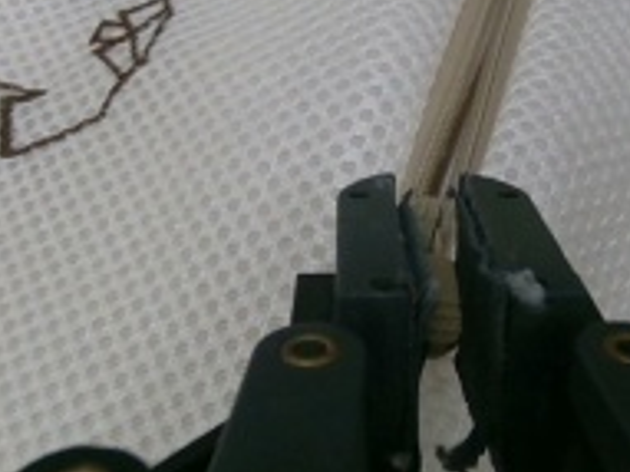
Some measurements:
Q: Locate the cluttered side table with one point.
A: I'd need a view that shows the cluttered side table, and this one doesn't.
Q: Where in the image do you see the small brown outline drawing, and how far from the camera (in cm)?
A: column 44, row 37, 17.1 centimetres
Q: What's the extra depth of pixel column 598, row 156 beyond pixel column 166, row 338 (cm)?
A: 3.1 centimetres.
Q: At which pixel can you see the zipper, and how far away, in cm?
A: I can't see the zipper here.
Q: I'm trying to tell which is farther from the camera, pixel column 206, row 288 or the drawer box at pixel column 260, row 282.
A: I don't see any drawer box in this image.
